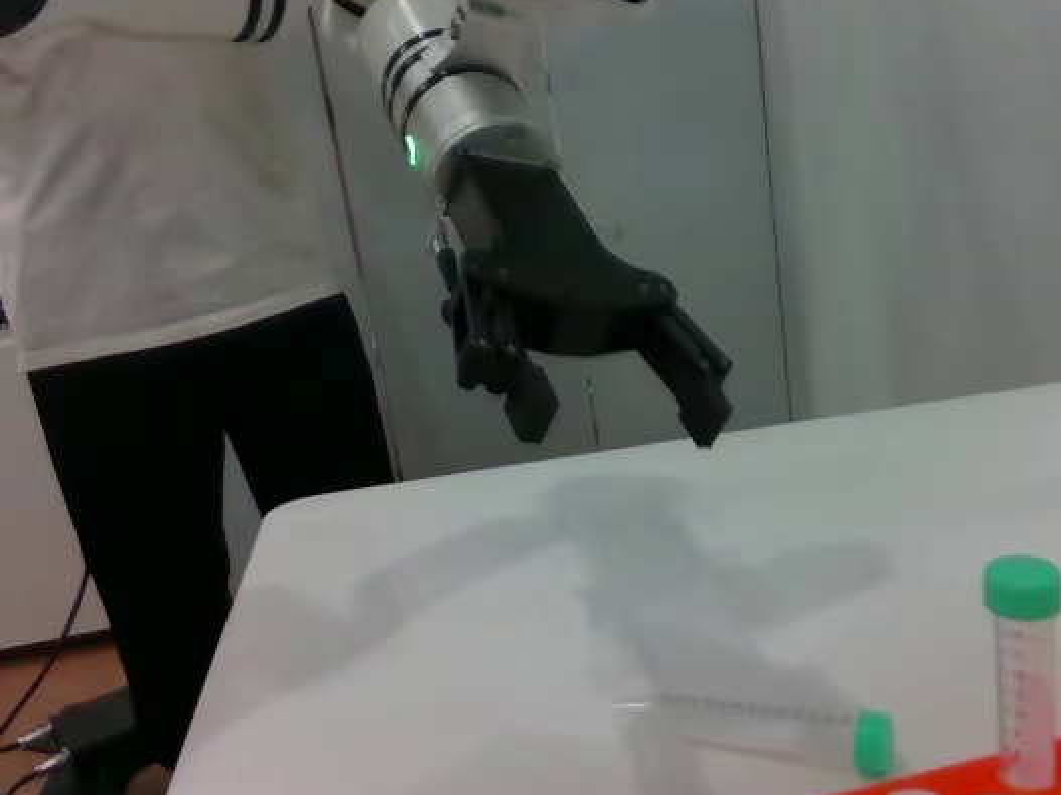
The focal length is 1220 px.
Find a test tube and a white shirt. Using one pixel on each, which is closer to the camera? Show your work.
Test tube: pixel (1021, 584), depth ~ 36.1 cm
White shirt: pixel (164, 212), depth ~ 111.9 cm
Comparison: 36.1 < 111.9
Closer to the camera: test tube
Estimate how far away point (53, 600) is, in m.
2.08
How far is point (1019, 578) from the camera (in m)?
0.36
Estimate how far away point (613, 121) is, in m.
1.96
